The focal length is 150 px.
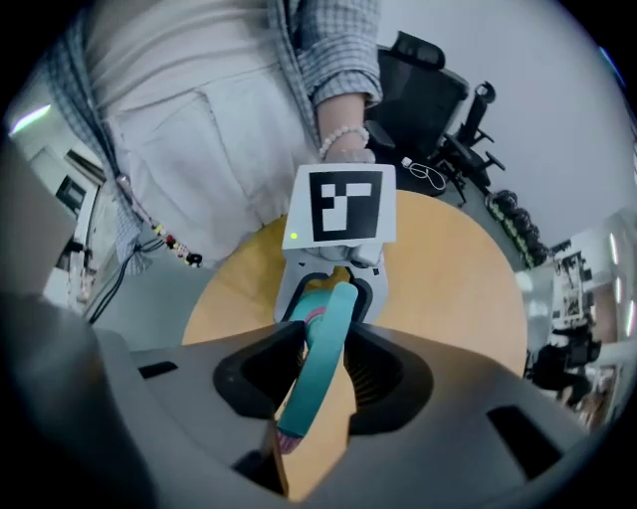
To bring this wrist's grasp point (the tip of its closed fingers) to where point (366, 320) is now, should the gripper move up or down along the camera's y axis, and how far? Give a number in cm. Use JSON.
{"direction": "down", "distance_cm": 3.3}

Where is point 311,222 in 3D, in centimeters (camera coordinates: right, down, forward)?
(-0.7, -2.0, 10.7)

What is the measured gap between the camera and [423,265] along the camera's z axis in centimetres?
27.9

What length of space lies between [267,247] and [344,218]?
20.8 cm

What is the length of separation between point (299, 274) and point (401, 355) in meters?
0.118

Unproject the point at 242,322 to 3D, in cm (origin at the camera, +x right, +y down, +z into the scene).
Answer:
(-13.6, 12.5, 22.9)

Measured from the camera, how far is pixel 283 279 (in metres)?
0.158

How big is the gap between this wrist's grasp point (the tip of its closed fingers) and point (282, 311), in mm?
73

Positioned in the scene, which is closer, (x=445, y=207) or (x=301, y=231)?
(x=301, y=231)

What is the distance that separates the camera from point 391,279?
0.870 feet

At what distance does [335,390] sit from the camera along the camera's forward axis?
0.195 meters

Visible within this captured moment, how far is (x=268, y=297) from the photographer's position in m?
0.245

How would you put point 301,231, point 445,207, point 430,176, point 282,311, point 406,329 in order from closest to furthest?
point 301,231 < point 282,311 < point 406,329 < point 445,207 < point 430,176

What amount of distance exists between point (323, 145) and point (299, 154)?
0.176 feet

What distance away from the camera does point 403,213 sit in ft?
1.042

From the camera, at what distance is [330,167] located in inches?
3.51

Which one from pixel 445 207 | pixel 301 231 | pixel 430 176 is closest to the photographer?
pixel 301 231

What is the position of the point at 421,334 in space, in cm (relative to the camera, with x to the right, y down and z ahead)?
(19.2, 16.1, 23.5)

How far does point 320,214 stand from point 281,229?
0.201 metres

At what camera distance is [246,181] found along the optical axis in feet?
0.580

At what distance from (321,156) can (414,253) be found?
0.259 m

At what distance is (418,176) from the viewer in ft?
2.713

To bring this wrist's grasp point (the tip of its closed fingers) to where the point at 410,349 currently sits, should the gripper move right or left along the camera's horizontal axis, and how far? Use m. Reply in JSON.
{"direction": "right", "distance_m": 0.052}

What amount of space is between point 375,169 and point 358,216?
3.4 centimetres

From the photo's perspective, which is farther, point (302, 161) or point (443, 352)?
point (302, 161)

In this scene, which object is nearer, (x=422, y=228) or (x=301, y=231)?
(x=301, y=231)

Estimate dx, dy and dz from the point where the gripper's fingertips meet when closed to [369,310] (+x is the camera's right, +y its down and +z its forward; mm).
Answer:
(65, 19, 62)
